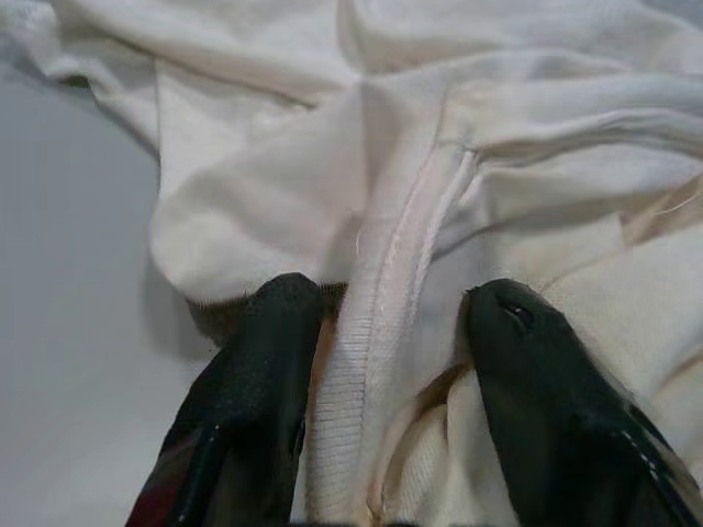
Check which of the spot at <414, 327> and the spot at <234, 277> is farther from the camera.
the spot at <234, 277>
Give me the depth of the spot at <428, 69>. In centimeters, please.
11.9 centimetres
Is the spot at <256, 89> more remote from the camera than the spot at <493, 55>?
yes
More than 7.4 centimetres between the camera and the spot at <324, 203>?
yes
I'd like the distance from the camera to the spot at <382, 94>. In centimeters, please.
11.7 centimetres
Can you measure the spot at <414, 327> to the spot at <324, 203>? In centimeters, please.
4.7 centimetres
